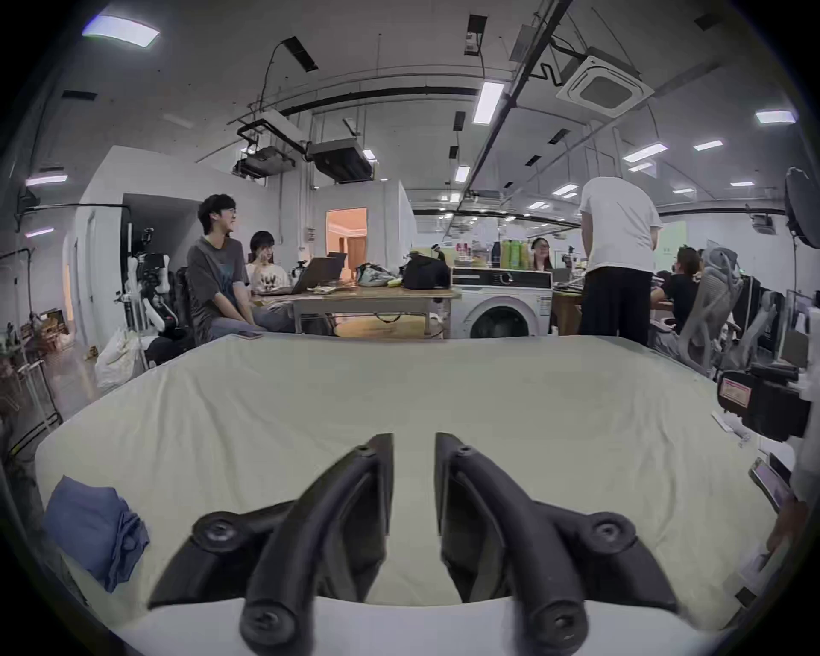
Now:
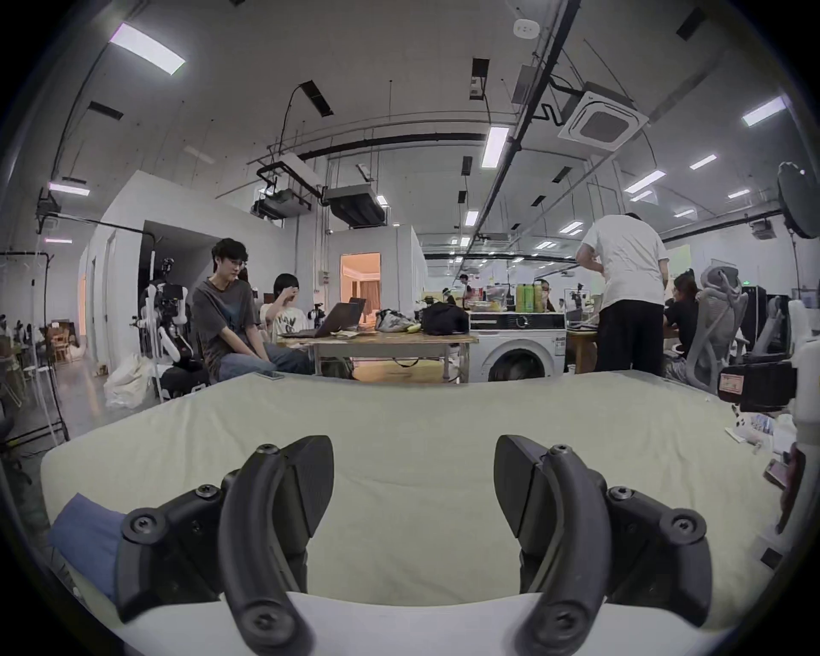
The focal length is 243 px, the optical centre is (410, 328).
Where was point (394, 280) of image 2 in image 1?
[381, 236]
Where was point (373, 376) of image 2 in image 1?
[354, 332]
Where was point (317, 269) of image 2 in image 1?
[302, 226]
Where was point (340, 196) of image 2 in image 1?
[325, 151]
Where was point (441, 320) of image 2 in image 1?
[423, 274]
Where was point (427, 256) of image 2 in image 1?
[416, 212]
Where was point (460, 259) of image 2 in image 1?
[450, 215]
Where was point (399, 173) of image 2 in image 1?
[387, 127]
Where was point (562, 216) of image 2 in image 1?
[557, 177]
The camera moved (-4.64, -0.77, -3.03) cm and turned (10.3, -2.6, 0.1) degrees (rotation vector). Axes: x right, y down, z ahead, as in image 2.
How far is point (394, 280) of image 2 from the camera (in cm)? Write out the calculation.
Match in image 1: (381, 236)
Lens distortion: small
Without the rotation = (381, 236) rotated by (-10.3, 2.6, -0.1) degrees = (393, 284)
Parallax in y = 284 − 280 = 4 px, too small to triangulate
Estimated depth ≈ 620.3 cm
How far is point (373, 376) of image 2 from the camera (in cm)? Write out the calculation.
Match in image 1: (354, 332)
Lens distortion: small
Without the rotation = (354, 332) rotated by (-10.3, 2.6, -0.1) degrees = (365, 376)
Parallax in x = 365 − 373 = -8 px, too small to triangulate
Estimated depth ≈ 157.4 cm
